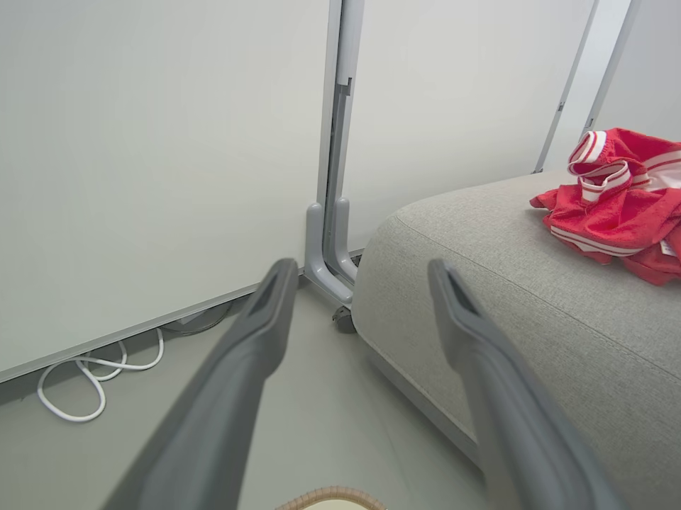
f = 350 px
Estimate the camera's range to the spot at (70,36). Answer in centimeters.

41.5

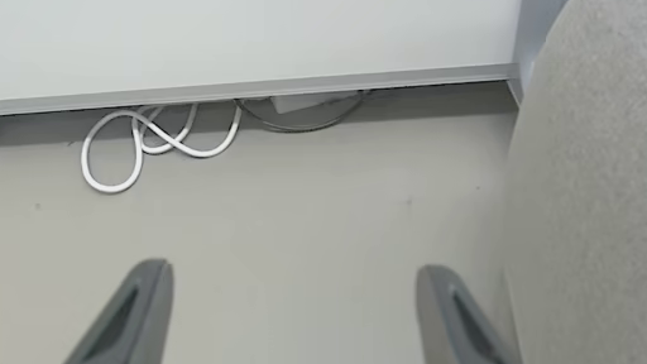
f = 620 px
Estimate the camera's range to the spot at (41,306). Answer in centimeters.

59.0

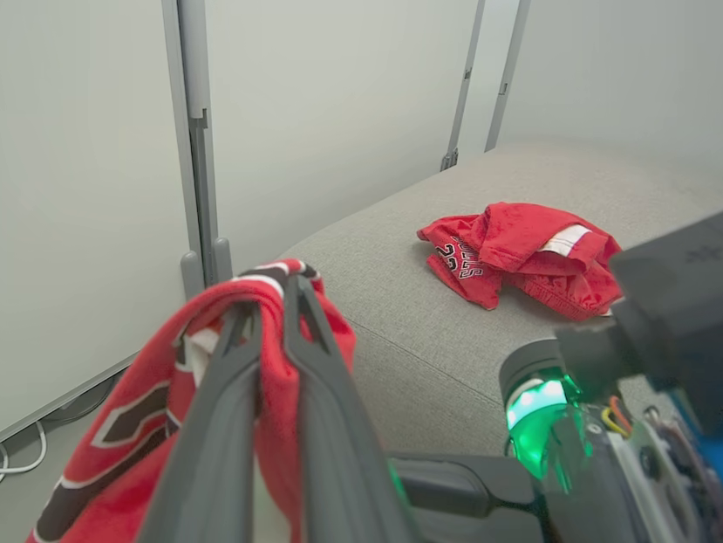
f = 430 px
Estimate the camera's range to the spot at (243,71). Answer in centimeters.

72.3

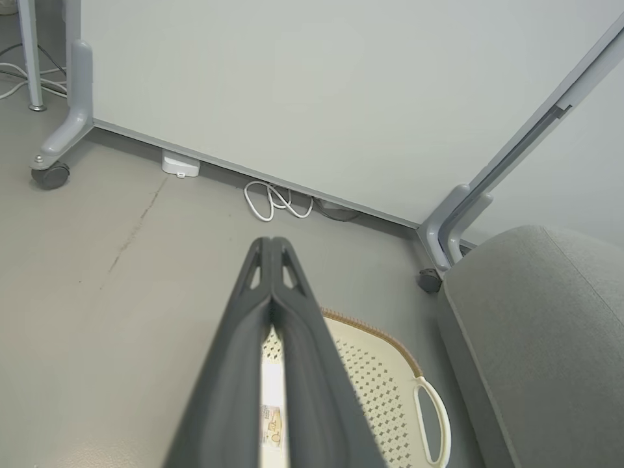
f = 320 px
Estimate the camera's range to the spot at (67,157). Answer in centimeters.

66.5

